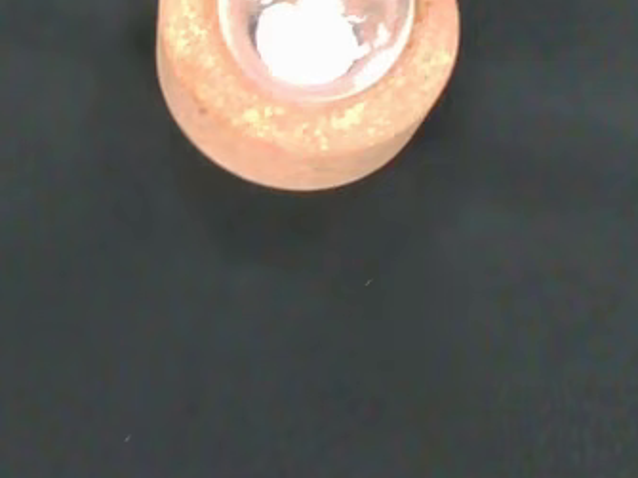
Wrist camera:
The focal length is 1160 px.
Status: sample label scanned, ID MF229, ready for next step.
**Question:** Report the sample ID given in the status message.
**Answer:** The sample ID is MF229.

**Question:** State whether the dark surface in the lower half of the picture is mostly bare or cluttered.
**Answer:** Mostly bare

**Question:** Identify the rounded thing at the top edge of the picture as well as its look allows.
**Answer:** It looks like a tan, cork-like ring around a clear, shiny piece with a bright glare, but I can't tell exactly what it is.

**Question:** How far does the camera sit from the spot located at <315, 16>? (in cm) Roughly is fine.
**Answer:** about 29 cm

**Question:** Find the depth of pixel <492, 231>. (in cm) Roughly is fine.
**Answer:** about 32 cm

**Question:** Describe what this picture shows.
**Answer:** A rounded, tan, speckled ring holding something clear and brightly reflective sits at the top edge, above a plain dark surface with a couple of tiny pale specks.

